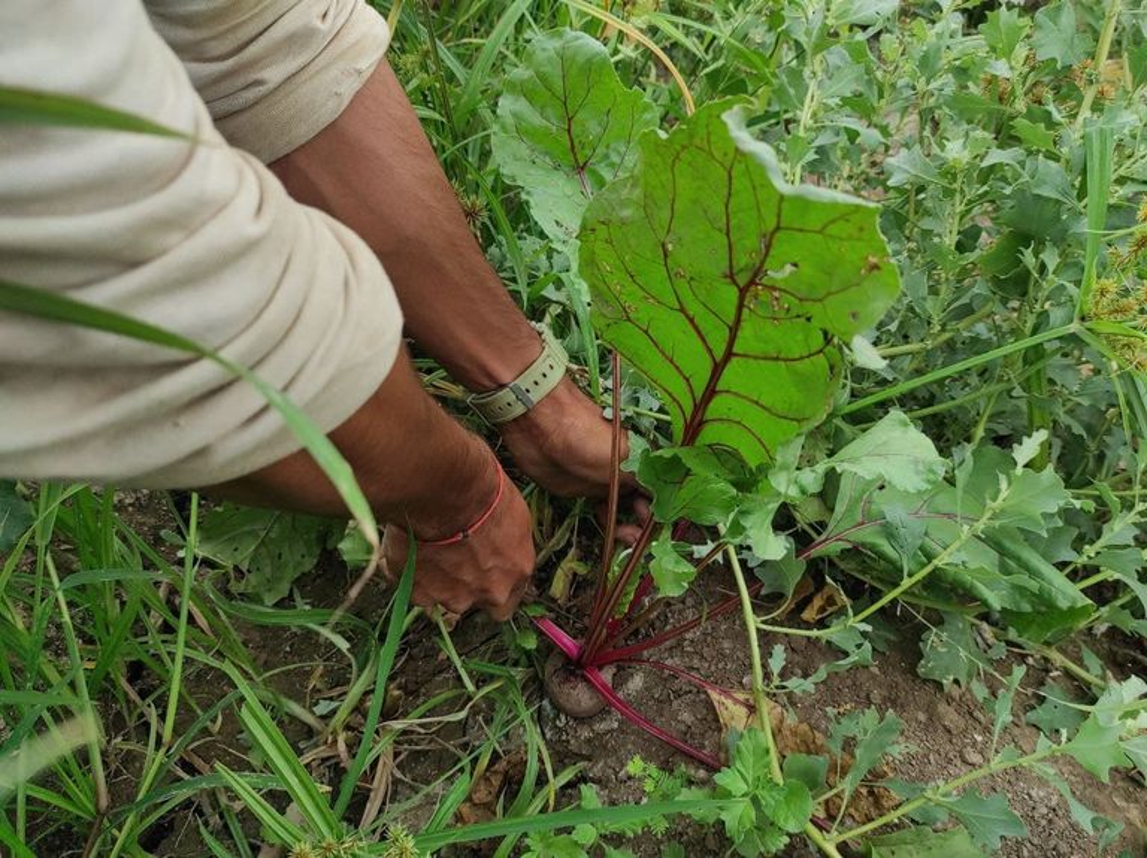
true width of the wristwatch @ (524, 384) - 0.8 inches
